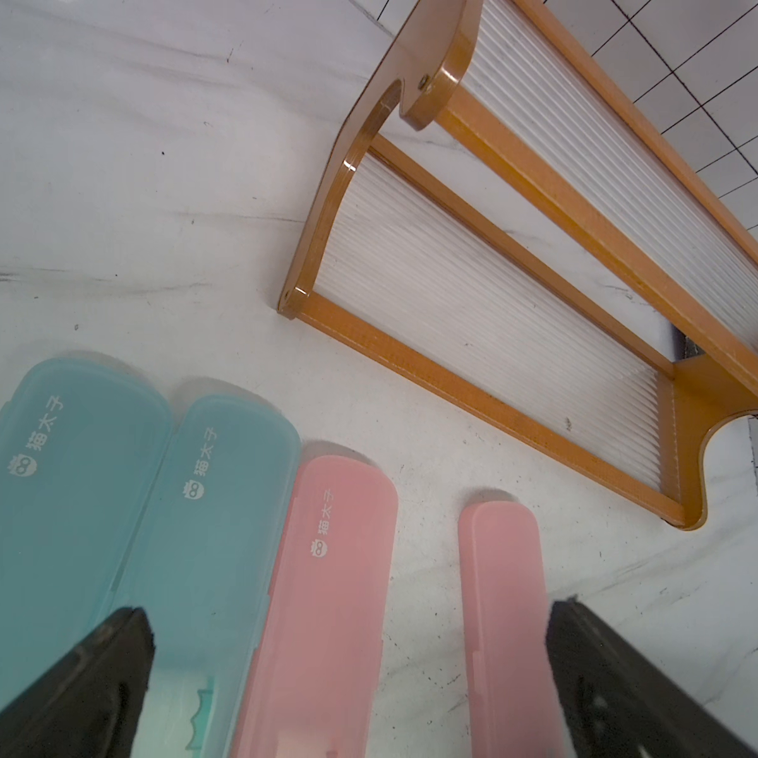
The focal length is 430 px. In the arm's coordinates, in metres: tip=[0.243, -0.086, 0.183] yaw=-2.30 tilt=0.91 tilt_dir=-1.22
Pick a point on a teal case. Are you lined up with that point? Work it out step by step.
Teal case: at (199, 564)
Where the gripper would land if it went straight down: (182, 564)
Offset right in the image ≈ 0.008 m
Offset up in the image ≈ 0.000 m
Image right, in the arm's axes = (cos(yaw), sin(yaw)) = (cos(-2.30), sin(-2.30)) = (-0.666, -0.746)
Image up, in the arm's axes = (-sin(yaw), cos(yaw)) = (0.746, -0.666)
Move = offset right · image right + offset up · image up = 0.008 · (-0.666, -0.746) + 0.000 · (0.746, -0.666) = (-0.005, -0.006) m
Goal = tip + move = (0.243, -0.086) + (-0.005, -0.006) = (0.238, -0.092) m
Length of the move = √((-0.005)² + (-0.006)²) = 0.008 m
Lined up (within 0.02 m)? 0.008 < 0.02, so yes
